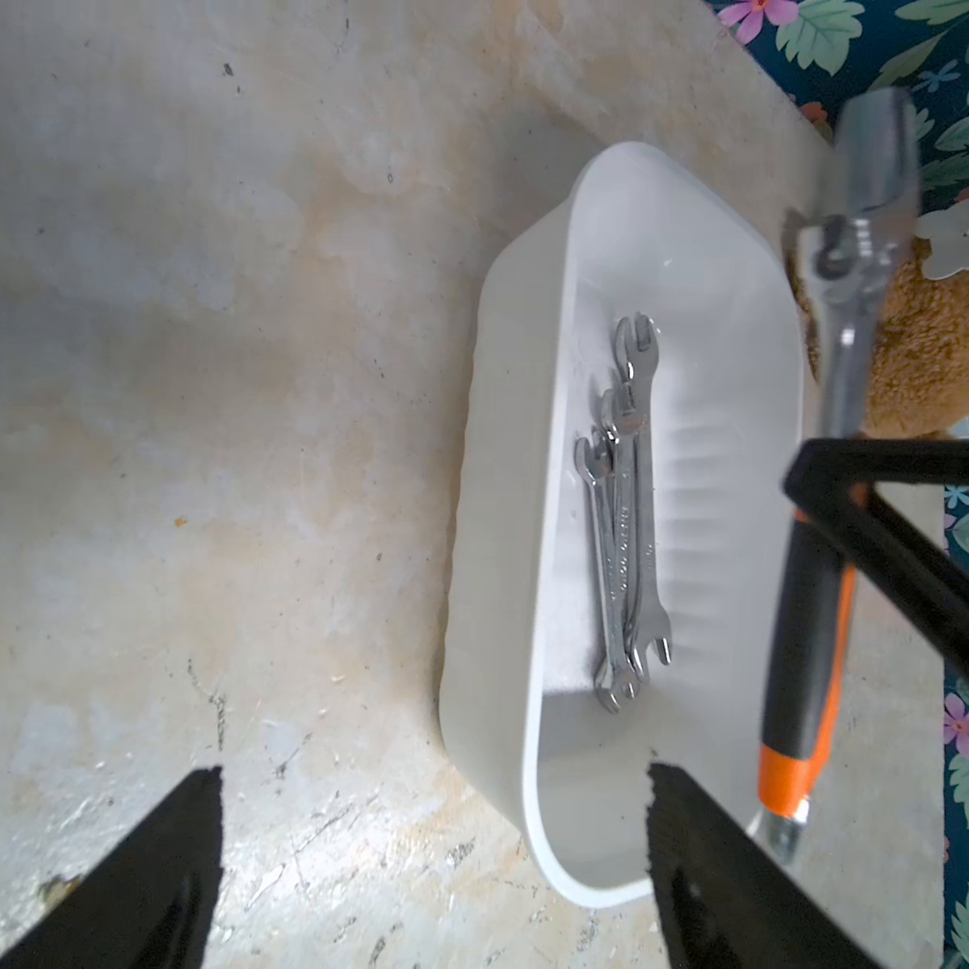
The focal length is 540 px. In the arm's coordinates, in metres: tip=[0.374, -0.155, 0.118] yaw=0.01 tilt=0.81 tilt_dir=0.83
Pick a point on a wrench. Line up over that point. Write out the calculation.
Wrench: pixel (635, 345)
Spot straight below the gripper: (274, 672)
Gap right in the image ≈ 0.175 m
Gap up in the image ≈ 0.132 m
Image right, in the arm's axes = (cos(yaw), sin(yaw)) = (cos(0.01), sin(0.01)) = (1.000, 0.010)
Image up, in the arm's axes = (-sin(yaw), cos(yaw)) = (-0.010, 1.000)
Move = gap right × image right + gap up × image up = 0.175 × (1.000, 0.010) + 0.132 × (-0.010, 1.000) = (0.174, 0.134) m
Goal = tip + move = (0.374, -0.155) + (0.174, 0.134) = (0.548, -0.021) m
Distance to move = √(0.174² + 0.134²) = 0.220 m
Lined up to begin with (within 0.02 m)? 0.220 ≥ 0.02, so no
